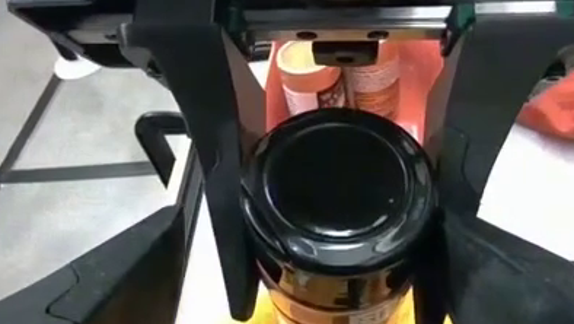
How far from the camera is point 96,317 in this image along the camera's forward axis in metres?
0.06

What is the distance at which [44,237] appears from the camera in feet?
5.32

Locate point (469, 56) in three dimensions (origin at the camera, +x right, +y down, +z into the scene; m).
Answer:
(0.040, -0.023, 0.105)

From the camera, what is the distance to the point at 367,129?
0.378 feet

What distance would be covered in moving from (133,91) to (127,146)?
0.34 m

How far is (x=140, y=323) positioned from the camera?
0.256 feet

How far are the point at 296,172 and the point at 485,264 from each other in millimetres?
46

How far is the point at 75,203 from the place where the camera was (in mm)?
1695

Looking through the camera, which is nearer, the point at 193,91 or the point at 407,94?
the point at 193,91

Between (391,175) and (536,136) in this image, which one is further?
(536,136)

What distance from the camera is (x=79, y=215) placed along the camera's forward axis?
1654mm

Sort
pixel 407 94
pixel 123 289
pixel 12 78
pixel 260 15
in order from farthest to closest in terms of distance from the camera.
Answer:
pixel 12 78
pixel 407 94
pixel 260 15
pixel 123 289

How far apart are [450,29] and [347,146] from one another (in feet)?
0.13

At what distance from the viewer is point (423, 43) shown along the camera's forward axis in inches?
20.54

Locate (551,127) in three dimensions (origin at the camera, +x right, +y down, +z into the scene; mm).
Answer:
(252, -33, 457)

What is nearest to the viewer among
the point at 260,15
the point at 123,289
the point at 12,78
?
the point at 123,289

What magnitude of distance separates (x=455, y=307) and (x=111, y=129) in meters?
1.98

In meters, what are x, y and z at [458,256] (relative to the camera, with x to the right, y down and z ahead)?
(0.033, 0.018, 0.094)

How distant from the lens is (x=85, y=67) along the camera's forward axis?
7.348ft

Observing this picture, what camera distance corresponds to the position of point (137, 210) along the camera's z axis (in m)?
1.62

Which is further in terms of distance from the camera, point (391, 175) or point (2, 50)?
point (2, 50)

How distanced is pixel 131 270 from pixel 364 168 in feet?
0.20

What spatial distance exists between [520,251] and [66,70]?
2.50 metres
